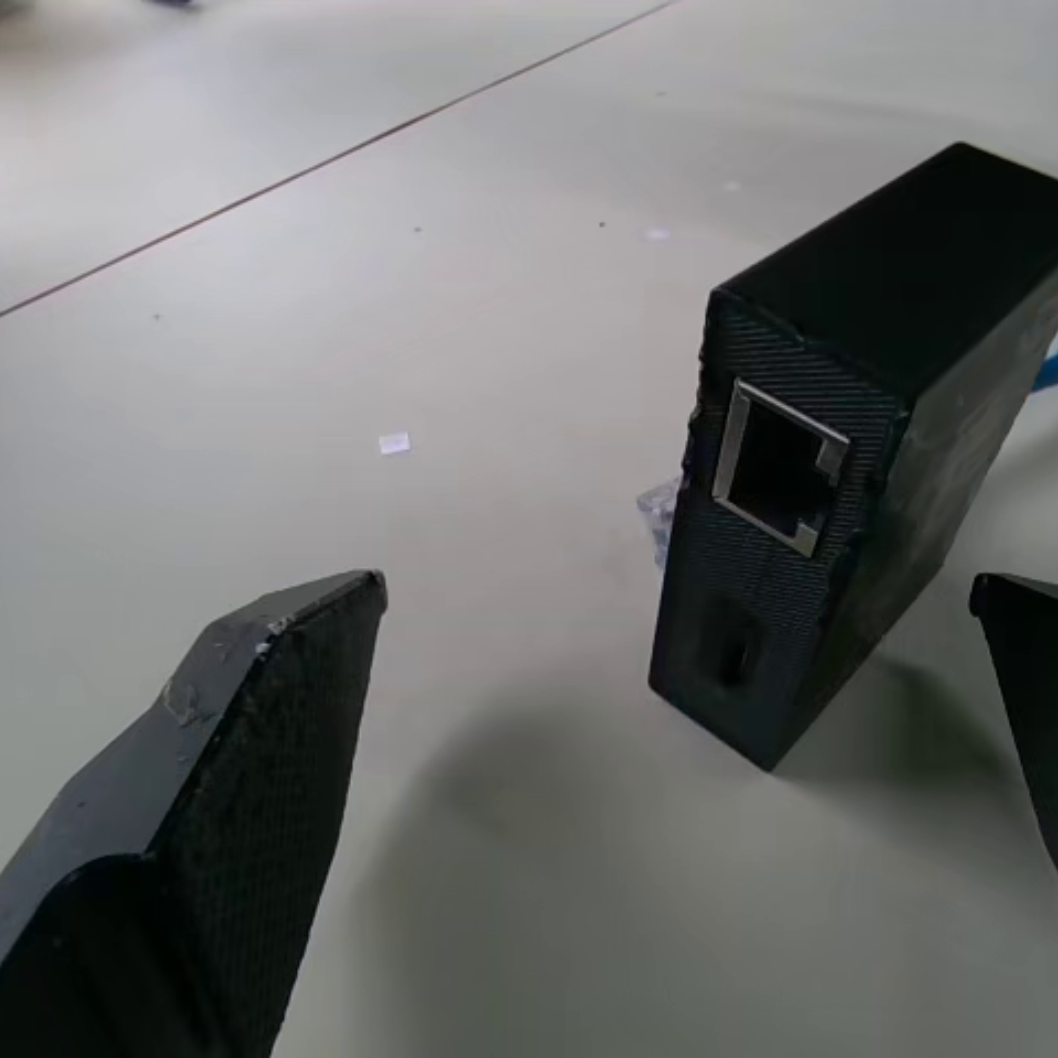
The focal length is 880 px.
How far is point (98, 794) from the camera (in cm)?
6.0
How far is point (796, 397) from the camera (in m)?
0.07
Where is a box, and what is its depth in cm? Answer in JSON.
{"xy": [887, 419], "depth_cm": 7.1}
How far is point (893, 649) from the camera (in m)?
0.12
